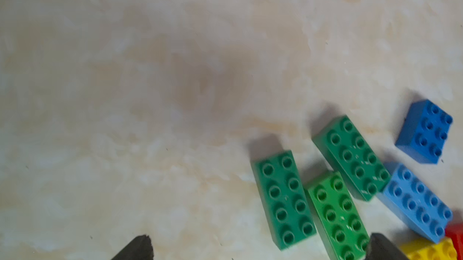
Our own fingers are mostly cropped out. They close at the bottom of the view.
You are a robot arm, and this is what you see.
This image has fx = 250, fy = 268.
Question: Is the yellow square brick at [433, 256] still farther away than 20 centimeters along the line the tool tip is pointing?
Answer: No.

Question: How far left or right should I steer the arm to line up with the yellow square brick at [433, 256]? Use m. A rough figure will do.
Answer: About 0.14 meters to the right, I think.

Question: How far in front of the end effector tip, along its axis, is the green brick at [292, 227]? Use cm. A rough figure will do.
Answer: That'd be 7 centimeters.

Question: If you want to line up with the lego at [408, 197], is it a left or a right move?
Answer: Right!

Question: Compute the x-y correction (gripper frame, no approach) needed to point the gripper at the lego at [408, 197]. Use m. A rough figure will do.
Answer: The in-plane displacement from the gripper axis to the lego at [408, 197] amounts to 0.13 meters to the right and 0.07 meters down.

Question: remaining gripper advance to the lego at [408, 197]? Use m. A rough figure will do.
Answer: It's 0.09 meters.

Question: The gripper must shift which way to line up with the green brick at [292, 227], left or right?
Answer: Right, as far as I can tell.

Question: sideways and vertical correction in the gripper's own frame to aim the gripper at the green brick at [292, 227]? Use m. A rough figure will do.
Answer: It's 0.03 meters to the right and 0.07 meters down.

